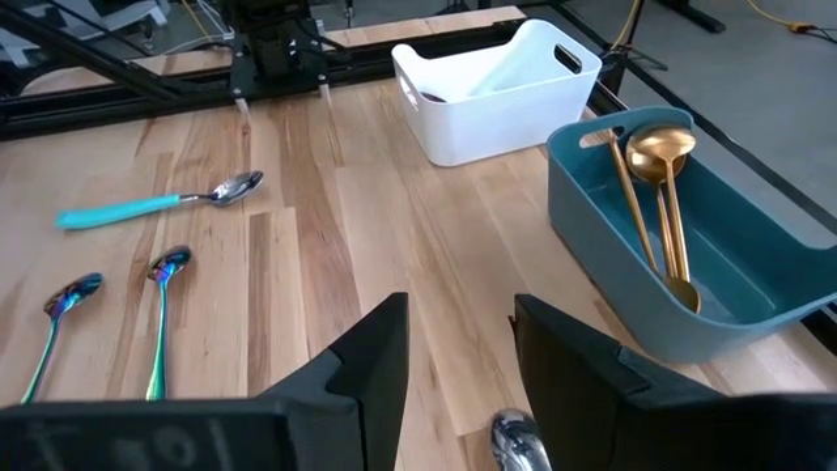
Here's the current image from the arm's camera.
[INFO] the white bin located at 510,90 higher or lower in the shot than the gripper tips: higher
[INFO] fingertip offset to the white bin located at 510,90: right: 6.8 centimetres / up: 4.2 centimetres / forward: 32.6 centimetres
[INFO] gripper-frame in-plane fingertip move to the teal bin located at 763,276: right: 25.1 centimetres / down: 9.0 centimetres
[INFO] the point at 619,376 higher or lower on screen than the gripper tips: lower
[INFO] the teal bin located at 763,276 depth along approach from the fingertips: 20.0 centimetres
